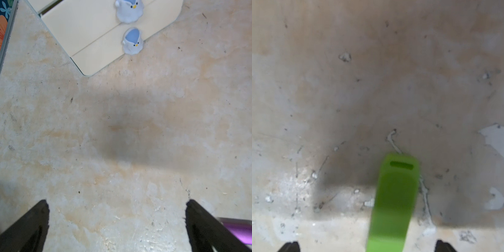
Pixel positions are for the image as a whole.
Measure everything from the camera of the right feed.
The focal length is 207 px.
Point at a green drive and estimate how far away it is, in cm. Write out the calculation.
Location: (393, 208)
Edges: (373, 207), (412, 214)
Size in pixels = sqrt((412 - 373)^2 + (214 - 207)^2) = 40 px
Actual size: about 1.8 cm
Depth = focal length * actual size / size in pixels = 207 * 1.8 / 40 = 9.3 cm
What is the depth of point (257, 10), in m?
0.083
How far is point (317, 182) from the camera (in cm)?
10.5
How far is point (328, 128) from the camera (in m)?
0.096
